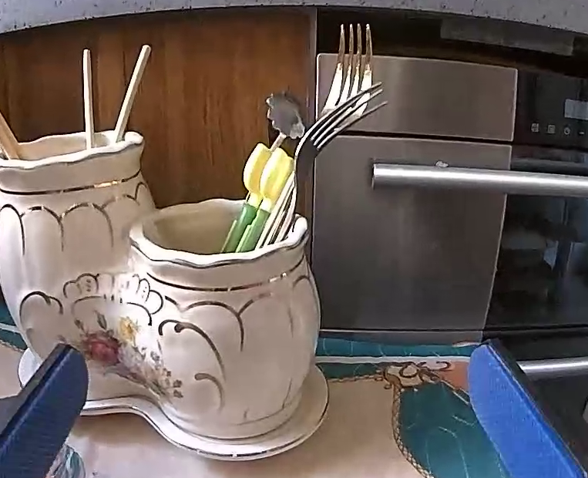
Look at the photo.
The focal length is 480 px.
Question: Need the camera-distance difference: point <265, 230> minus the white ceramic double holder at <156, 297>. In meters, please.
Answer: About 0.038 meters.

Question: Given point <483, 49> and point <294, 318>, return the one farther from the camera.
Answer: Point <483, 49>.

Question: Depth to point <291, 459>, please. In meters, please.
Answer: About 0.228 meters.

